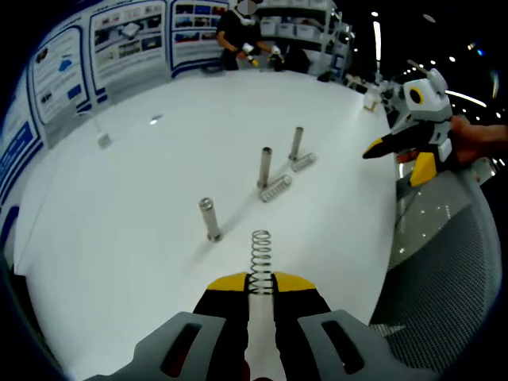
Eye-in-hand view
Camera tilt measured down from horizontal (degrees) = 47
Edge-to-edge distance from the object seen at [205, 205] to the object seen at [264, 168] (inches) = 3.2
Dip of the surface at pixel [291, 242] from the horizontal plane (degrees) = 0
